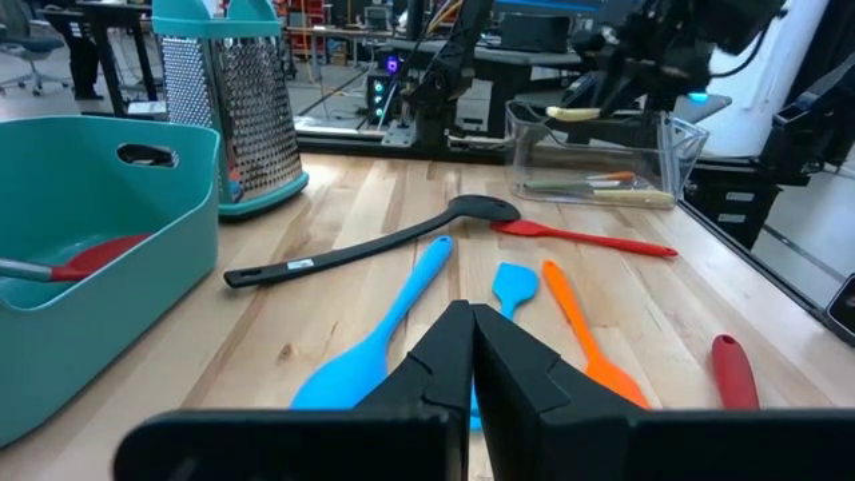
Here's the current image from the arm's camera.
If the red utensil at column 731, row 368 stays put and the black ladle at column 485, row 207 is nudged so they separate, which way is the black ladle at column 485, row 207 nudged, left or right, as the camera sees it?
Left
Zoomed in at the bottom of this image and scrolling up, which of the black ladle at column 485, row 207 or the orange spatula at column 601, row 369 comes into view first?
The orange spatula
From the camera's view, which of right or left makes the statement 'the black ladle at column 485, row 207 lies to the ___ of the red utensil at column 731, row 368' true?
Left
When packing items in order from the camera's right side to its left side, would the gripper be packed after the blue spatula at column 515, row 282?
Yes
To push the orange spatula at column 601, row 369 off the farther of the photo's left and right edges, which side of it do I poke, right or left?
Right
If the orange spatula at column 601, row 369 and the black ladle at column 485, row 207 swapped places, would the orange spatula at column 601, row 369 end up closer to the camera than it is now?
No
